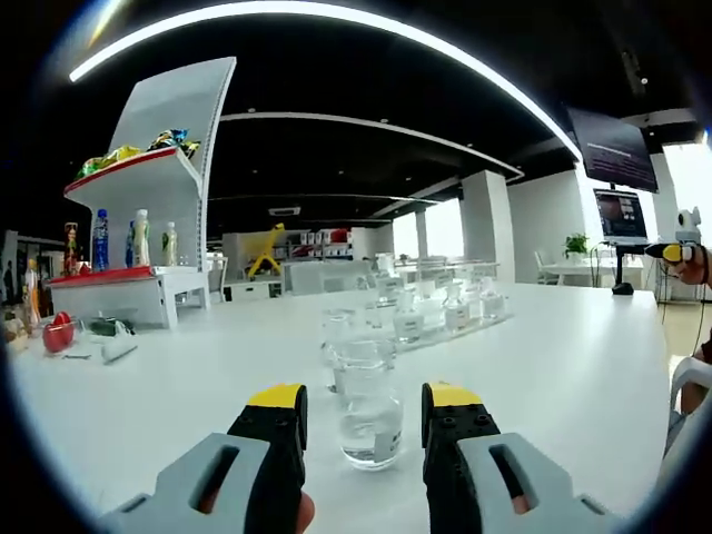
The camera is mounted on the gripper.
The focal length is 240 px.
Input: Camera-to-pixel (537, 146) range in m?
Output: 2.89 meters
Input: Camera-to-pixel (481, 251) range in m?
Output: 4.24 meters
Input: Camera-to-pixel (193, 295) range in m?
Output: 0.89 meters
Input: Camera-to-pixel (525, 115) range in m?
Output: 2.21 meters
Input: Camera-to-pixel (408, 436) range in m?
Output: 0.16 meters
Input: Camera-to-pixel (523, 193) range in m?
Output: 4.36 meters
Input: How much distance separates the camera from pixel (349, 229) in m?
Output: 5.46 meters
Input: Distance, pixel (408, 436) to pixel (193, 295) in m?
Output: 1.11 meters
